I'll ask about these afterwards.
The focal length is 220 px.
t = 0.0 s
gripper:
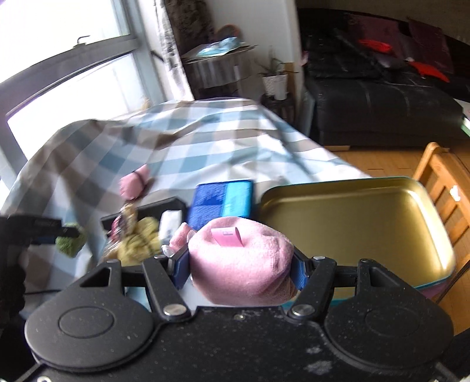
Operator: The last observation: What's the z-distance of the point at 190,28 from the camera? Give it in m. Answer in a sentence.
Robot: Measured from the camera, the point at 190,28 is 0.921 m away.
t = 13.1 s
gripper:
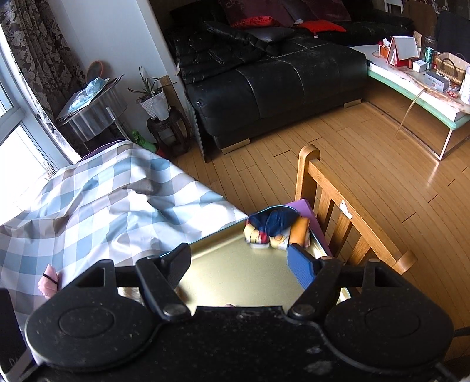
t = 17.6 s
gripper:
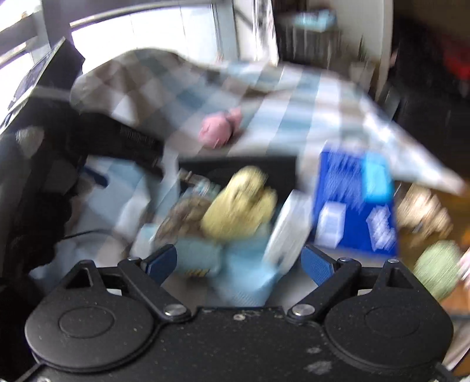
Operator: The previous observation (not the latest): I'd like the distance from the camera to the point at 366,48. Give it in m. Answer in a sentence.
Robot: The distance between the lens and the point at 366,48 is 1.114 m.
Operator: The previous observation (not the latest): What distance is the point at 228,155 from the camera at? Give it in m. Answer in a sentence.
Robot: The camera sees the point at 228,155 at a depth of 1.103 m.
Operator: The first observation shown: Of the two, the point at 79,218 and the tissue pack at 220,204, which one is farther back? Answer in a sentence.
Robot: Of the point at 79,218 and the tissue pack at 220,204, the one sitting further away is the point at 79,218.
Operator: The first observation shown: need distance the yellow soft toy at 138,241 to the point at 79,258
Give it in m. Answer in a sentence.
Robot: Taking depth into account, the yellow soft toy at 138,241 and the point at 79,258 are 0.199 m apart.
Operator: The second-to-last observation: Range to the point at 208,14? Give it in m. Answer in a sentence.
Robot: The point at 208,14 has a depth from the camera of 1.464 m.
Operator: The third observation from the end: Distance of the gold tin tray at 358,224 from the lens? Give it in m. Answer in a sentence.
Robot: The image puts the gold tin tray at 358,224 at a depth of 0.313 m.
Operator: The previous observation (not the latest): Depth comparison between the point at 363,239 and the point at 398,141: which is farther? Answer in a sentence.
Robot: From the camera's viewpoint, the farther of the point at 363,239 and the point at 398,141 is the point at 398,141.
